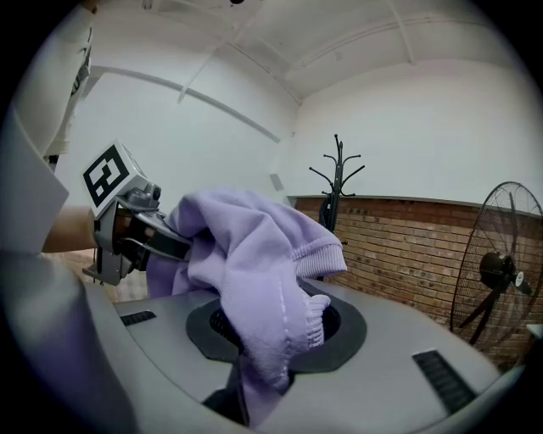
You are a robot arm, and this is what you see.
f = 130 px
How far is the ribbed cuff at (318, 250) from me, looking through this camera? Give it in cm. The ribbed cuff at (318, 250) sits about 10.3 cm away.
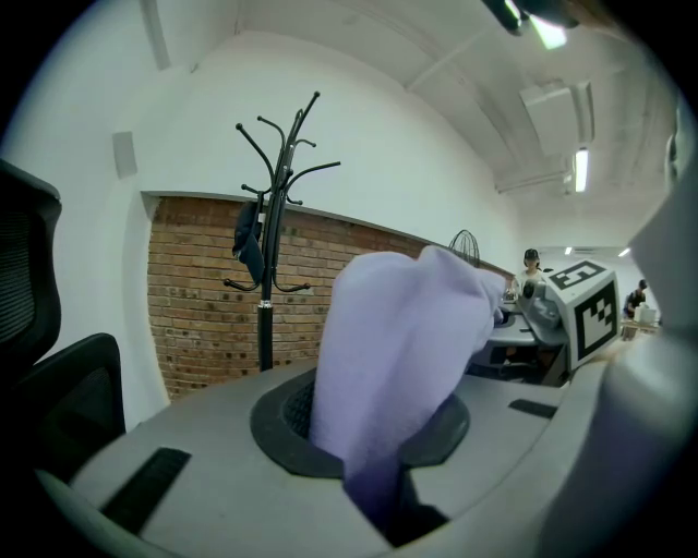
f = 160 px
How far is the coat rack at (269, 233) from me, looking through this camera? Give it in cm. The coat rack at (269, 233) sits about 47.9 cm away.
